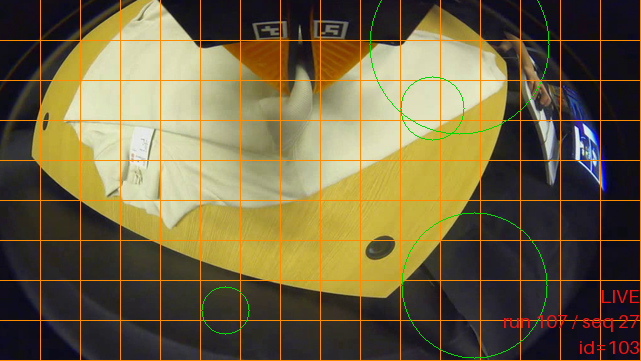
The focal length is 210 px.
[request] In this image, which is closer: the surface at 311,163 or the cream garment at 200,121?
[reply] Pretty sure it's the cream garment at 200,121.
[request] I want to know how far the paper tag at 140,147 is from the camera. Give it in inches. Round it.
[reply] Roughly 7 inches.
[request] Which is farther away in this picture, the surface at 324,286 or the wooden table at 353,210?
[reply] The farther one is the surface at 324,286.
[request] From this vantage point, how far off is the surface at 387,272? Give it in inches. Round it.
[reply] I'd estimate 14 inches.
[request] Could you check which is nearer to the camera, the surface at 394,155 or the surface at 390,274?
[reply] The surface at 394,155.
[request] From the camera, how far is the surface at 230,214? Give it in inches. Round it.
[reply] Maybe 10 inches.
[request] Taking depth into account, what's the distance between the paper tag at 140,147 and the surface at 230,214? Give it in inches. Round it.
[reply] Approximately 7 inches.
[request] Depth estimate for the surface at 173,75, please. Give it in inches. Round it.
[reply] Approximately 6 inches.
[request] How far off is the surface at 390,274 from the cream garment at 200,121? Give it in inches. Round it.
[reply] Estimated: 18 inches.
